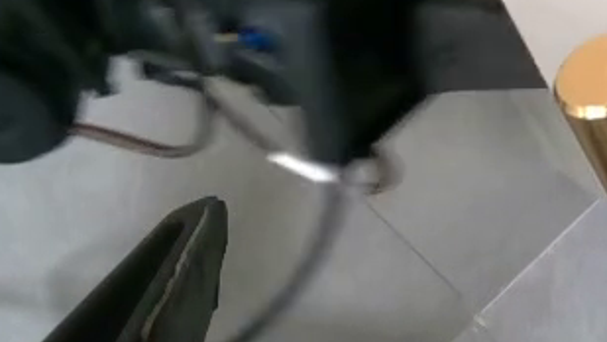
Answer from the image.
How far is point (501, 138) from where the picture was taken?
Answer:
73 centimeters.
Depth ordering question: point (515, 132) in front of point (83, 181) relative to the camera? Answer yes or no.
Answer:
No.
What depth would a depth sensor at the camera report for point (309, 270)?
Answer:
74 centimeters.
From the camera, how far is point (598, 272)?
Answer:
78 centimeters.
